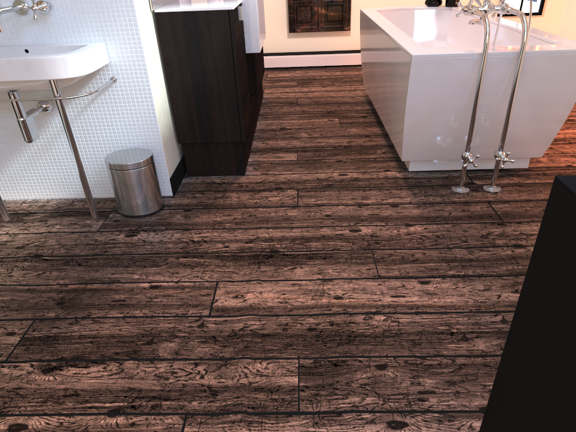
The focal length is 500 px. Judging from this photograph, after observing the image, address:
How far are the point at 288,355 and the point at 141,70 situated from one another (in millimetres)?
1464

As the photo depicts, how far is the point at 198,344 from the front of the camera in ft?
5.21

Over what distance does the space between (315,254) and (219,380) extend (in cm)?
74

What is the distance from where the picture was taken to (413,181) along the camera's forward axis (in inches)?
103

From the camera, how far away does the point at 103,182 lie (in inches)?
99.9

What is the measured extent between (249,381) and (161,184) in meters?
1.39

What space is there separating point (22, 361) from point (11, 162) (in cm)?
132

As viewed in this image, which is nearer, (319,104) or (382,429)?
(382,429)

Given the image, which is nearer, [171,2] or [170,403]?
[170,403]

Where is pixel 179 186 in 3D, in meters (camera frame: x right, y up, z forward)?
(-0.58, 0.27, 2.68)

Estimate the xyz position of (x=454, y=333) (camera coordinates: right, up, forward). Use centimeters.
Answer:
(53, -31, 159)

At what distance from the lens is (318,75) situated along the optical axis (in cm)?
501

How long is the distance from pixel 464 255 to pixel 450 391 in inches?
28.8

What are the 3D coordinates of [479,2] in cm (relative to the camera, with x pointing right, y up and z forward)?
(91, 110, 236)

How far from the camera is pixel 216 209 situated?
242 centimetres

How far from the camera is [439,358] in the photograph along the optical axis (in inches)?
59.0

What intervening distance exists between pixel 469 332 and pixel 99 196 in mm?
1914

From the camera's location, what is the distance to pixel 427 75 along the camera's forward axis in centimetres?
225

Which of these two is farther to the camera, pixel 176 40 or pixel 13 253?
pixel 176 40

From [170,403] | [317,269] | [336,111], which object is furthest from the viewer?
[336,111]

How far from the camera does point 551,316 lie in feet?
2.36

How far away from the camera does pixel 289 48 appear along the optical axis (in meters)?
5.46

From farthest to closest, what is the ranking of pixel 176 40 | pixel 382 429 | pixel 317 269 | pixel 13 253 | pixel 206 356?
1. pixel 176 40
2. pixel 13 253
3. pixel 317 269
4. pixel 206 356
5. pixel 382 429
